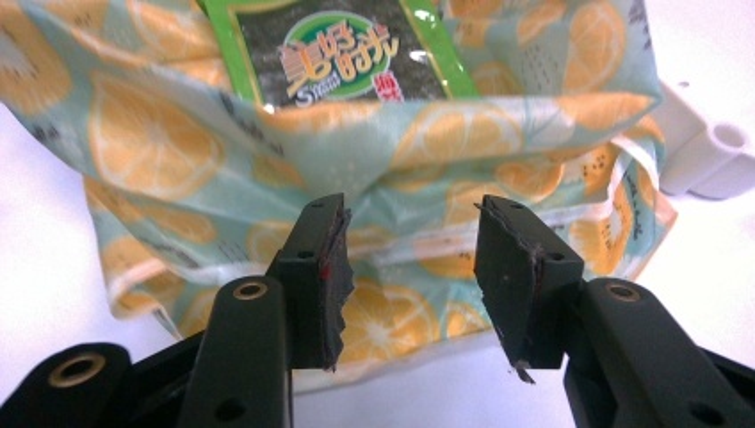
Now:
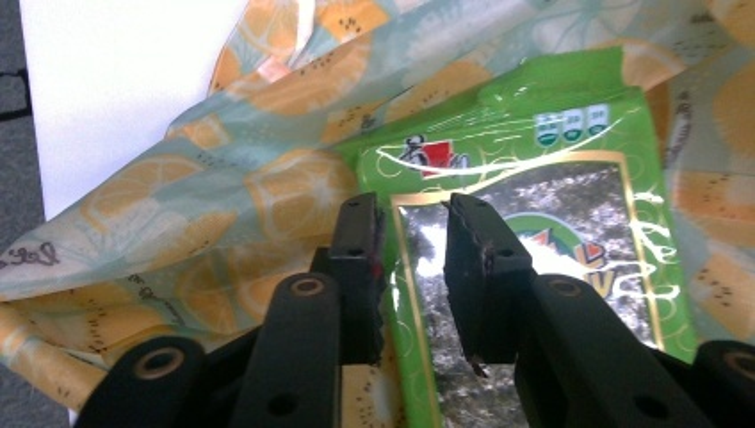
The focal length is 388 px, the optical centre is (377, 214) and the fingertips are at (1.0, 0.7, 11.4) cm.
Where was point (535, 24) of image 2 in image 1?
out of view
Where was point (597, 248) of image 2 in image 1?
[383, 27]
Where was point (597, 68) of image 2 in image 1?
out of view
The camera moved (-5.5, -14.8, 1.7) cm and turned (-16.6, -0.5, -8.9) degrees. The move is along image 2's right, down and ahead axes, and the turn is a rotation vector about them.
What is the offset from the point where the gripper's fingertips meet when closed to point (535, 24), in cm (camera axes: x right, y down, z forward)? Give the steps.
In image 1: out of view, so can't triangulate
Depth by eye ≈ 13.6 cm
Right of the camera = (x − centre x) × depth ÷ focal length = (535 − 377) × 13.6 ÷ 388 = 5.5 cm
Down from the camera = (y − centre y) × depth ÷ focal length = (24 − 214) × 13.6 ÷ 388 = -6.7 cm
From the fingertips = (right, down, depth) − fingertips = (5.5, -6.7, 13.6) − (1.0, 0.7, 11.4) = (4.5, -7.4, 2.2) cm
Between the fingers? no
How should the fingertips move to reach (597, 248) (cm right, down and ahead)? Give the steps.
In image 1: (383, 27)
Lens distortion: small
Corrected for the turn = (383, 27) rotated by (16.6, 0.5, 8.9) degrees = (433, -135)
Disparity in y = -135 − 248 = -383 px
Pixels from centre = -135 − 214 = -349 px
Depth = (focal length × move down − pixels from centre × move ahead) ÷ disparity = (388 × (-14.8) − (-349) × 1.7) ÷ (-383) = (-5742.4 − (-593.3)) ÷ (-383) = -5149.1 ÷ (-383) = 13.4 cm
Right of the camera = (x − centre x) × depth ÷ focal length = (597 − 377) × 13.4 ÷ 388 = 7.6 cm
Down from the camera = (y − centre y) × depth ÷ focal length = (248 − 214) × 13.4 ÷ 388 = 1.2 cm
From the fingertips = (right, down, depth) − fingertips = (7.6, 1.2, 13.4) − (1.0, 0.7, 11.4) = (6.6, 0.5, 2.0) cm
Between the fingers? no
